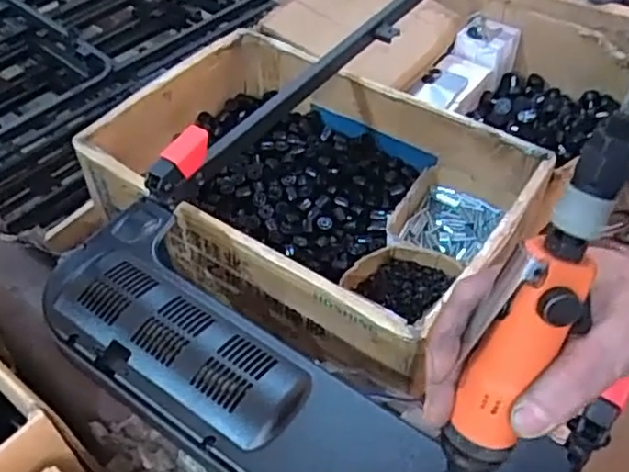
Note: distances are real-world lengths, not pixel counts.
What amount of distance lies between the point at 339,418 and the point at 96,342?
21.9 cm

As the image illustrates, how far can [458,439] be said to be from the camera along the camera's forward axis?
14.53 inches

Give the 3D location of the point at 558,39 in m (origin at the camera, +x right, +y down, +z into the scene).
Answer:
(0.399, -0.322, 1.094)

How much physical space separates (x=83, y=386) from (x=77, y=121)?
1226mm

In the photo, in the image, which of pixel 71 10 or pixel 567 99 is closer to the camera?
pixel 567 99

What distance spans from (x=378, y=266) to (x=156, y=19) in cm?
171.2

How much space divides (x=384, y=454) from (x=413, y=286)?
1.097ft

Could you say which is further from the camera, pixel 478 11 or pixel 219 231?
pixel 478 11

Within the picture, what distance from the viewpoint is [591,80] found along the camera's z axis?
107.5 cm

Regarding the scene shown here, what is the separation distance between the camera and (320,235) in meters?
0.914

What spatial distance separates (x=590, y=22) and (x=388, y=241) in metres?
0.524

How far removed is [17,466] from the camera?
487 millimetres

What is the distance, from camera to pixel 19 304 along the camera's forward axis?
0.675m

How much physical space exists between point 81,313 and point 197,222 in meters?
0.198

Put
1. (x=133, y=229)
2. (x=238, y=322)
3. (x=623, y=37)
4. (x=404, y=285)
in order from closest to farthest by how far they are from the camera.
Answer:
(x=238, y=322)
(x=133, y=229)
(x=404, y=285)
(x=623, y=37)

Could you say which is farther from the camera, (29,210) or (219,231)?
(29,210)

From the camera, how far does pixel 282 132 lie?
1.023 m

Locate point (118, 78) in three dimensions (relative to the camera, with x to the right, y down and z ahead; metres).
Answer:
(-0.494, -0.398, 1.693)

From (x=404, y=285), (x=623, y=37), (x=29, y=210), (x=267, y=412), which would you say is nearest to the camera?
(x=267, y=412)

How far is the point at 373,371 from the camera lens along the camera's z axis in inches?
28.20

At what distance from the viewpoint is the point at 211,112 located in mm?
1062

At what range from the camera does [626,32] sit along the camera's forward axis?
1.053 m

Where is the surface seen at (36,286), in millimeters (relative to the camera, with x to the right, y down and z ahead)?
(-287, 52, 691)
